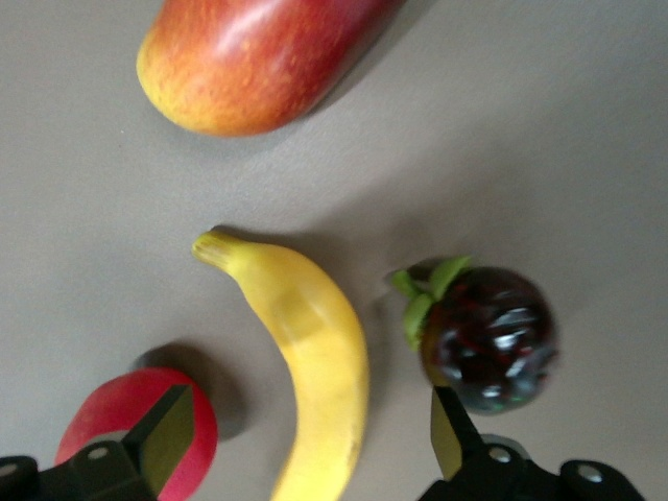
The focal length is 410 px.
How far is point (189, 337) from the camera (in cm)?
23.4
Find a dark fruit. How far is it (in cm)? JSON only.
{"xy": [487, 344], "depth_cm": 14.9}
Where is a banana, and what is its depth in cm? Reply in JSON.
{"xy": [303, 308], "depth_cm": 17.9}
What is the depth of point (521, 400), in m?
0.156
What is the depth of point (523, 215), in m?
0.180
